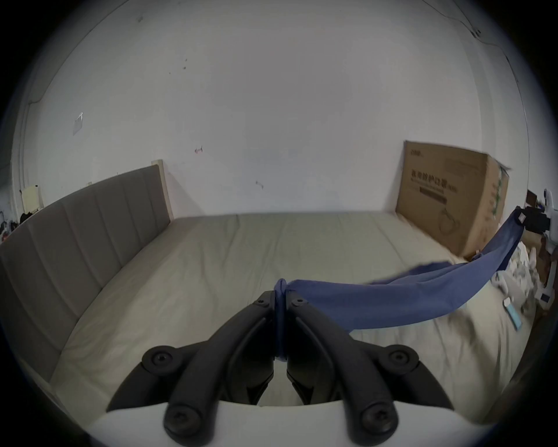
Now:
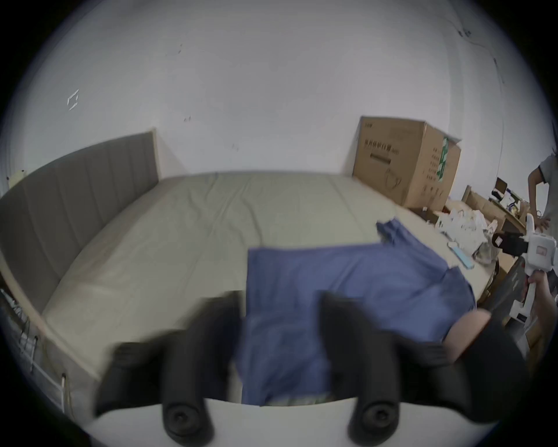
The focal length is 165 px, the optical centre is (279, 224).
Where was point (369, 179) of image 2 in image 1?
[418, 219]
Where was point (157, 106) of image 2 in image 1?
[162, 132]
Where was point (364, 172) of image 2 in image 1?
[411, 209]
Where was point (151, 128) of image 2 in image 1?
[157, 161]
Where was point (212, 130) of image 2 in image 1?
[230, 163]
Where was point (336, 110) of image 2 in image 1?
[377, 134]
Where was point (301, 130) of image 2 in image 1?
[340, 161]
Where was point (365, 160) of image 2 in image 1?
[412, 194]
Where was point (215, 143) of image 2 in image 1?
[235, 179]
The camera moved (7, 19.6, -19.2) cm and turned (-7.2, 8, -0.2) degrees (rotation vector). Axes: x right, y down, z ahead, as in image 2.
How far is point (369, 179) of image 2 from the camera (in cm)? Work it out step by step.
In image 1: (418, 219)
Lens distortion: too large to triangulate
Depth ≈ 105.7 cm
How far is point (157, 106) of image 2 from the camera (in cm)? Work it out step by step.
In image 1: (162, 132)
Lens distortion: too large to triangulate
Depth ≈ 74.6 cm
